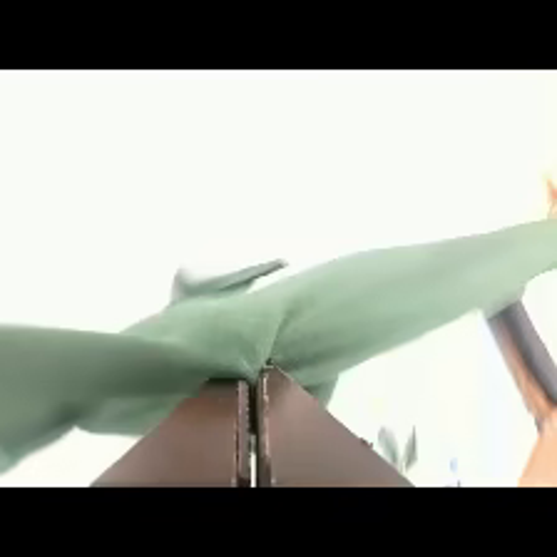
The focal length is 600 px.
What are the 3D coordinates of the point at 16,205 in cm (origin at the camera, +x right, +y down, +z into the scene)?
(-22.2, -7.6, 54.5)

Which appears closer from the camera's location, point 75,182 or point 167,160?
point 75,182

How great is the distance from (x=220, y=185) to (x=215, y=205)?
0.107 ft

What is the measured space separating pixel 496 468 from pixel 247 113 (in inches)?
28.86

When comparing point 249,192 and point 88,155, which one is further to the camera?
point 249,192

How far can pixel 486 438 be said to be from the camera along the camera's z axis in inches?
41.09

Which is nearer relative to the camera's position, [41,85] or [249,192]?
[41,85]

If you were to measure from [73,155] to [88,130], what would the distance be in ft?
0.124

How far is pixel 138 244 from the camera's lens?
0.636 meters

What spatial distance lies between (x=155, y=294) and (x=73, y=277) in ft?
0.293

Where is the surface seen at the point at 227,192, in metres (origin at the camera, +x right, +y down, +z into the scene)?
(-0.040, -0.121, 0.756)

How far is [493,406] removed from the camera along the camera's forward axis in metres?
1.104

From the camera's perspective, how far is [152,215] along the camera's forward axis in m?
0.662

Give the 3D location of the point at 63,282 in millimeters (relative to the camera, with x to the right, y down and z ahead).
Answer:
(-184, -5, 560)

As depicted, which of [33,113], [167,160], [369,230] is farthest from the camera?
[369,230]

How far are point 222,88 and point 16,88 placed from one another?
314 millimetres

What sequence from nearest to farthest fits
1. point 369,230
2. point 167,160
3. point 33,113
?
point 33,113
point 167,160
point 369,230

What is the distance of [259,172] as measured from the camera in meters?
0.813

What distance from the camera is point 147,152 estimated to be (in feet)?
2.224

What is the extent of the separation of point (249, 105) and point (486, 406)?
679mm

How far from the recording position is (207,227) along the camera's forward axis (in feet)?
2.332

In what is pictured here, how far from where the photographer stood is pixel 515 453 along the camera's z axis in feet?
3.637

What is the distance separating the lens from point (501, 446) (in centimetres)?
107.5
